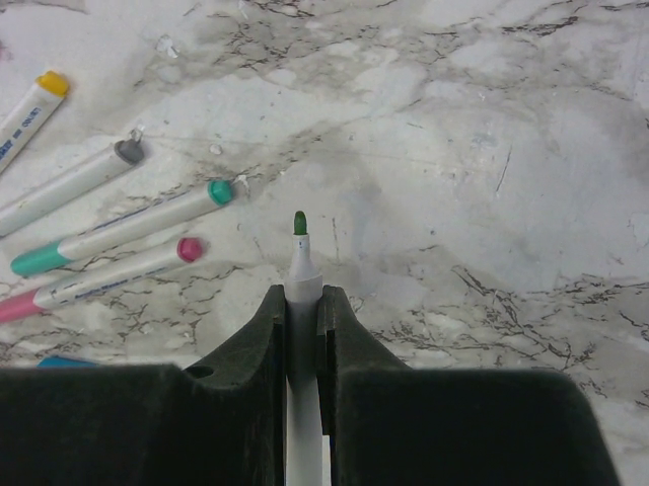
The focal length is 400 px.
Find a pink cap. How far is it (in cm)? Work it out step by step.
Position in the image: (190, 247)
Edge pixels: (177, 250), (203, 250)
Apparent size = 203 − 177 = 26 px
Physical size ≈ 1.2 cm
Distance from the camera = focal length × physical size / apparent size = 400 × 1.2 / 26 = 18.5 cm
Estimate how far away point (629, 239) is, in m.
0.181
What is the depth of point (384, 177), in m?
0.187
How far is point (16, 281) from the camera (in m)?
0.217
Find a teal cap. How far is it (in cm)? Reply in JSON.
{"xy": [44, 258], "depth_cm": 20.2}
